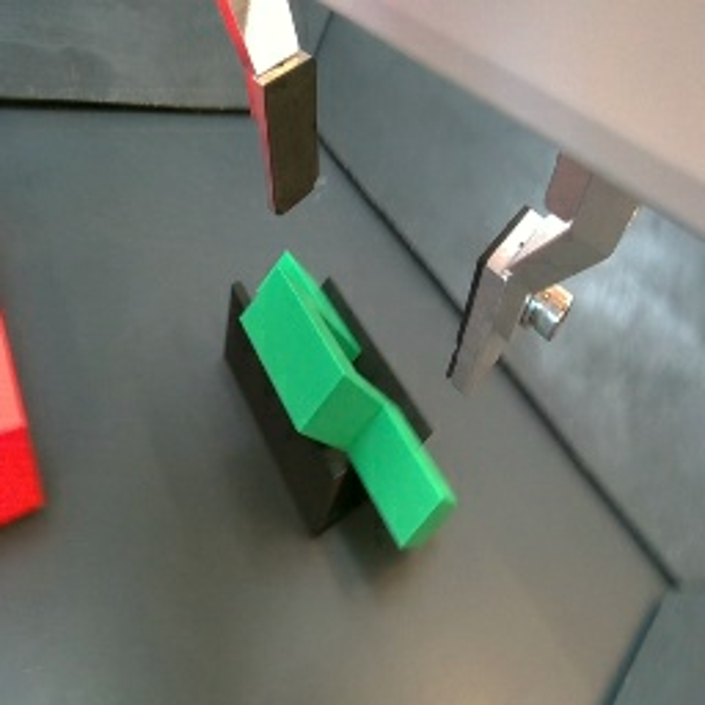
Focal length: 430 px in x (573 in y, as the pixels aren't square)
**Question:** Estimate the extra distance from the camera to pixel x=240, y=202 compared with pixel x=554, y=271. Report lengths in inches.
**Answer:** It's 12.6 inches farther away.

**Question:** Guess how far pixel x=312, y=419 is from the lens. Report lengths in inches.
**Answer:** About 7.9 inches from the camera.

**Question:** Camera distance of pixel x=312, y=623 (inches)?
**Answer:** 8.8 inches.

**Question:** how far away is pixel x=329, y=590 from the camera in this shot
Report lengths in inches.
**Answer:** It's about 9.3 inches away.

